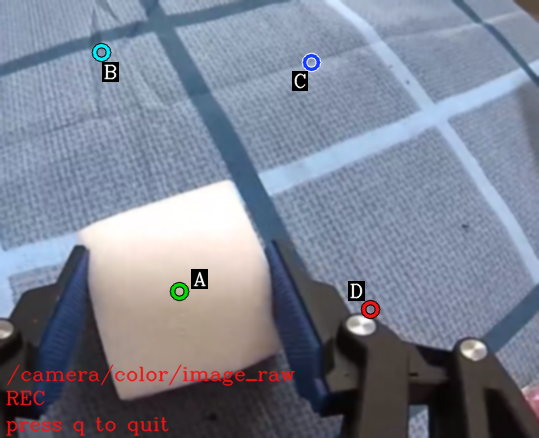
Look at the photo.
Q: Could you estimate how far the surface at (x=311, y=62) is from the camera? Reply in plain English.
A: The surface at (x=311, y=62) lies at roughly 193 millimetres from the camera.
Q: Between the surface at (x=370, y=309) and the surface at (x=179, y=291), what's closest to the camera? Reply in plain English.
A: From the camera's viewpoint, the closer of the surface at (x=370, y=309) and the surface at (x=179, y=291) is the surface at (x=179, y=291).
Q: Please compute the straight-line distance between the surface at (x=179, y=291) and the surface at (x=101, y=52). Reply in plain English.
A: The surface at (x=179, y=291) and the surface at (x=101, y=52) sit about 134 millimetres from each other.
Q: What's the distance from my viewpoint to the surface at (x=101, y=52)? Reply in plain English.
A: The estimated depth of the surface at (x=101, y=52) from the camera is 175 millimetres.
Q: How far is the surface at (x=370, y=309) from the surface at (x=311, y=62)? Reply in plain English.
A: The straight-line distance between the surface at (x=370, y=309) and the surface at (x=311, y=62) is 122 millimetres.
